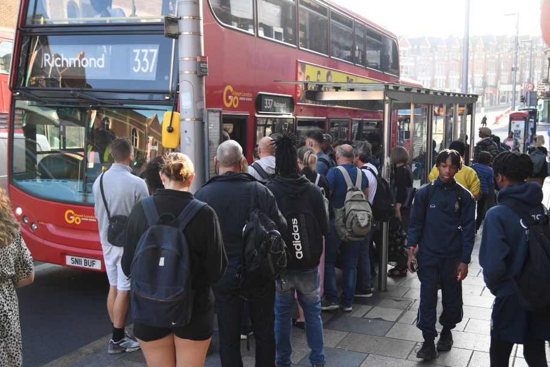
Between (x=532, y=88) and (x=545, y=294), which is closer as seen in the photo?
(x=545, y=294)

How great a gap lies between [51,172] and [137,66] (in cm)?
173

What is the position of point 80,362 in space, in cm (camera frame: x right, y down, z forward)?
(-167, 154, 478)

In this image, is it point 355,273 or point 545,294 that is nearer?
point 545,294

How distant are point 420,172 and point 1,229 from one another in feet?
26.8

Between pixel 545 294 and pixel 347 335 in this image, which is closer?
pixel 545 294

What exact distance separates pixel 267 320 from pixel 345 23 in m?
7.89

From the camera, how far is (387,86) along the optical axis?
6.52 meters

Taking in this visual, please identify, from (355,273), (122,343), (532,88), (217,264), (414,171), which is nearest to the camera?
(217,264)

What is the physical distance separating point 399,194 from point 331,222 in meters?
1.68

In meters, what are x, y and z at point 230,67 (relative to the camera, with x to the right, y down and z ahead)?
(-0.55, -1.45, 6.97)

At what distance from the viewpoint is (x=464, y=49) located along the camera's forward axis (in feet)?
71.4

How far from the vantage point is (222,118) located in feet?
20.9

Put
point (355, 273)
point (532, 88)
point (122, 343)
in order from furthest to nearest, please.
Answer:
point (532, 88), point (355, 273), point (122, 343)

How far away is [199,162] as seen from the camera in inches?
219

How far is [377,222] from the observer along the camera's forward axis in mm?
6628

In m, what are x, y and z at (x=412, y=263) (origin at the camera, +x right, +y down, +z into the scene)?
(1.20, 0.69, 4.82)

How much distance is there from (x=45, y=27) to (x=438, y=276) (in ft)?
17.4

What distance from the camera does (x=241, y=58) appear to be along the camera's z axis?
7.23m

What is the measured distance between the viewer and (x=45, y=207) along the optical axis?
6.73 m

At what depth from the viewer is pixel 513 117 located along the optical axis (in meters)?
25.9

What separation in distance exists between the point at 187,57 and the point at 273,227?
2.45 meters

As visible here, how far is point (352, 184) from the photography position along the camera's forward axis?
5811 millimetres
